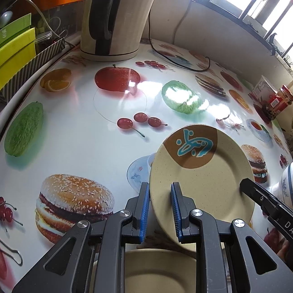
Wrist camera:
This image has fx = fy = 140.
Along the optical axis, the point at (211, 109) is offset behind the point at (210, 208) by 4.4 inches.
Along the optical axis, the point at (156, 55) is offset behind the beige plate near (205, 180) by 6.3 inches.
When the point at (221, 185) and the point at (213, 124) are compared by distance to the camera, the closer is the point at (221, 185).
